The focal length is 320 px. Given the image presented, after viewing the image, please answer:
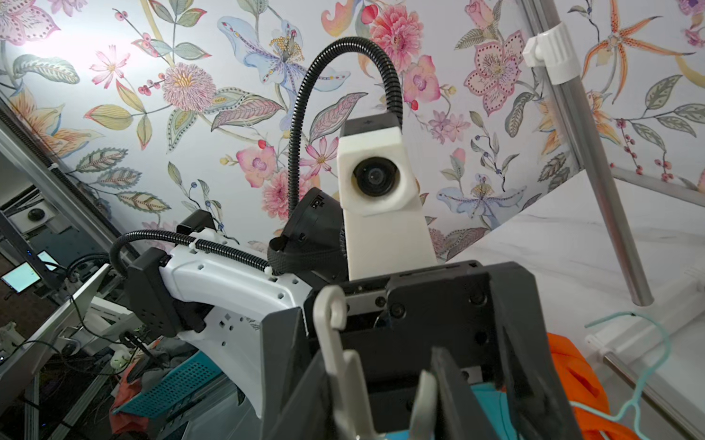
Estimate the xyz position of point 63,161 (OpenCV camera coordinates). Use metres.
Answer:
(-0.595, -0.118, 0.710)

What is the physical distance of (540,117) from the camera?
2.447 feet

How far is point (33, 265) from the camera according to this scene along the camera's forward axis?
0.582 metres

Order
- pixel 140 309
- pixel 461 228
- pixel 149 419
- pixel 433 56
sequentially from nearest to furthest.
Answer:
pixel 140 309 < pixel 433 56 < pixel 461 228 < pixel 149 419

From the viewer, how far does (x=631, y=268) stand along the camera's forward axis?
366mm

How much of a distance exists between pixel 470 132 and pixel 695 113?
400 millimetres

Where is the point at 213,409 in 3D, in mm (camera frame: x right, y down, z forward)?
(-355, 455, 913)

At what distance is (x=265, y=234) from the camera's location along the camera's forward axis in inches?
31.87

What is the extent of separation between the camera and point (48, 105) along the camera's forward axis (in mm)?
670

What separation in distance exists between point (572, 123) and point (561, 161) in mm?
580

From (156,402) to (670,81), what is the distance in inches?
55.49

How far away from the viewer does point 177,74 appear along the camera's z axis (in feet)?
2.179

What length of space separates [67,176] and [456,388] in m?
0.903

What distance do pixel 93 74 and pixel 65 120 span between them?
0.359 feet

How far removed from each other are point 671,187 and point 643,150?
0.275ft

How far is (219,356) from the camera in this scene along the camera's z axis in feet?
1.342

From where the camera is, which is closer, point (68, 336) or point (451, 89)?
point (451, 89)

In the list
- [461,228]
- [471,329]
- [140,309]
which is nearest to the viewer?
[471,329]

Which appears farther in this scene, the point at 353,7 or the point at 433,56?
the point at 433,56

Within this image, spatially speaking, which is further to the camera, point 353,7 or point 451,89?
point 451,89

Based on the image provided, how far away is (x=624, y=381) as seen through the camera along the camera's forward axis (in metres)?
0.383

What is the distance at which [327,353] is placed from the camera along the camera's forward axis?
98 mm

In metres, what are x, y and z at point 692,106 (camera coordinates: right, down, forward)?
(0.558, -0.172, 0.454)
